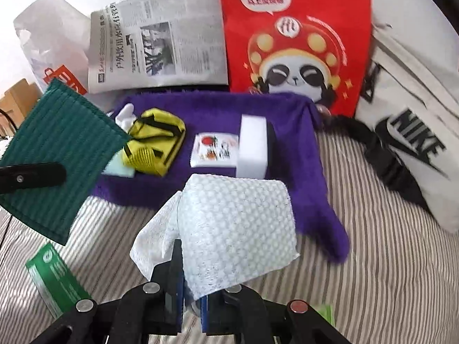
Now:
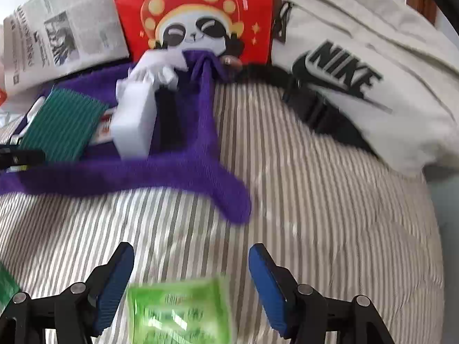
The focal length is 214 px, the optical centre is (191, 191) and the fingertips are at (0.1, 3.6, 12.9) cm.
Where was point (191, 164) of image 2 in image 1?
[307, 203]
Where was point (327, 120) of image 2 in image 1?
[401, 179]
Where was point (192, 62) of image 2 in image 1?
[292, 105]
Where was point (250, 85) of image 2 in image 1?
[337, 135]
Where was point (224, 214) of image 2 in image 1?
[328, 251]
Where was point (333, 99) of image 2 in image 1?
[406, 160]
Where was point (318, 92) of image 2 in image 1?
[396, 153]
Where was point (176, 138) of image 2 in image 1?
[282, 176]
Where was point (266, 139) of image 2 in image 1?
[354, 189]
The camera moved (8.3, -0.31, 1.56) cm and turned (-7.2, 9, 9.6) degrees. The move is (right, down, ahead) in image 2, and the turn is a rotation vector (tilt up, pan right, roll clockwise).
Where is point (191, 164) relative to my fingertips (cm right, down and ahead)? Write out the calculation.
Same point in image 1: (307, 203)
Lens distortion: too large to triangulate
Depth by eye ≈ 17.3 cm
Right of the camera = (x - centre x) · depth / focal length = (191 - 191) · 17.3 / 214 = 0.0 cm
Down from the camera = (y - centre y) · depth / focal length = (164 - 191) · 17.3 / 214 = -2.2 cm
From the fingertips = (right, down, depth) - fingertips = (0.0, -2.2, 17.3) - (0.1, 3.6, 12.9) = (-0.1, -5.8, 4.4) cm
Between the fingers? no
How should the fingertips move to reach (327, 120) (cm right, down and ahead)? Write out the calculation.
Same point in image 1: (401, 179)
Lens distortion: too large to triangulate
Depth by eye ≈ 19.9 cm
Right of the camera ≈ 15.6 cm
Down from the camera ≈ -8.2 cm
From the fingertips = (right, down, depth) - fingertips = (15.6, -8.2, 19.9) - (0.1, 3.6, 12.9) = (15.5, -11.8, 7.0) cm
Between the fingers? no
